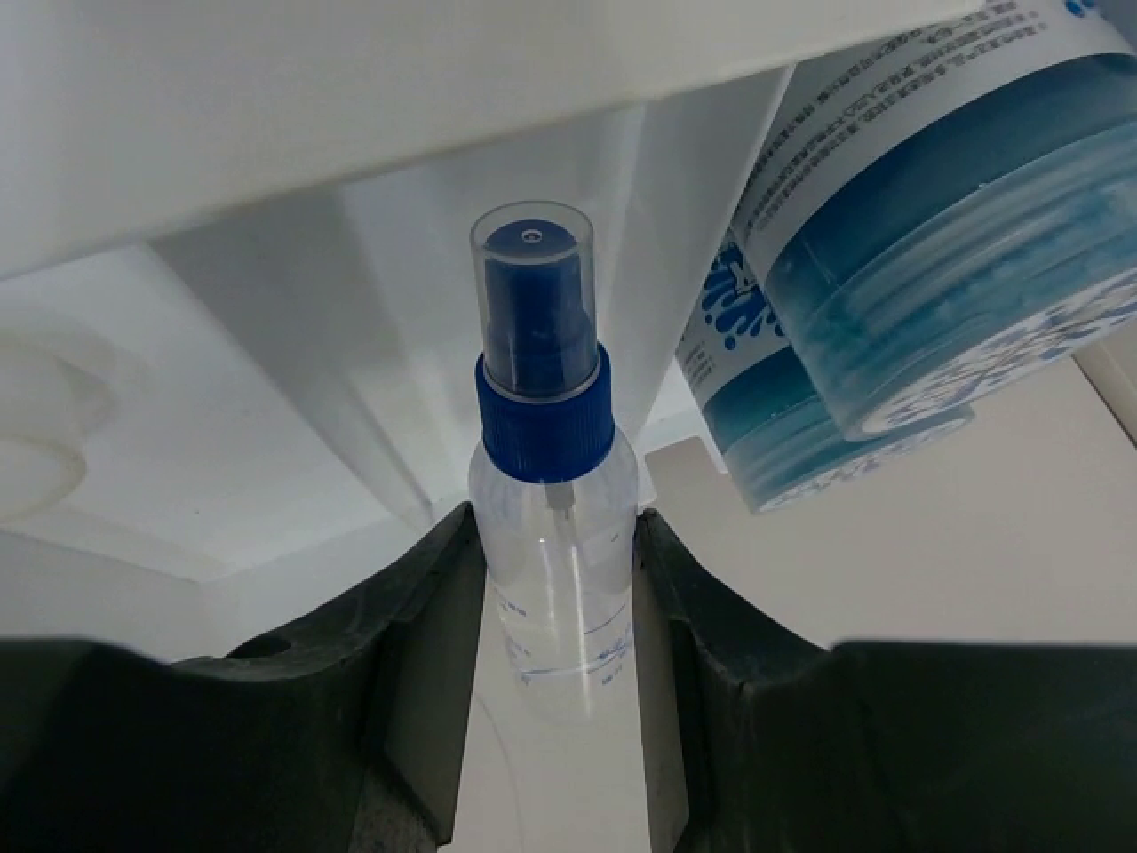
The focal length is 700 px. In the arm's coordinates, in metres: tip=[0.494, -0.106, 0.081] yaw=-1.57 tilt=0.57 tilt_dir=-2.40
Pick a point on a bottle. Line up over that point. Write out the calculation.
Bottle: pixel (555, 493)
Spot straight below the gripper: (556, 510)
Offset right in the image: about 0.001 m
Offset up in the image: about 0.036 m
Image right, in the arm's axes = (cos(yaw), sin(yaw)) = (cos(-1.57), sin(-1.57)) = (0.001, -1.000)
Image up, in the arm's axes = (-sin(yaw), cos(yaw)) = (1.000, 0.001)
Move = offset right * image right + offset up * image up = 0.001 * (0.001, -1.000) + 0.036 * (1.000, 0.001) = (0.036, -0.001) m
Goal = tip + move = (0.494, -0.106) + (0.036, -0.001) = (0.530, -0.107) m
Distance to move = sqrt(0.036^2 + (-0.001)^2) = 0.036 m
Lined up already (within 0.02 m)? 0.036 >= 0.02, so no
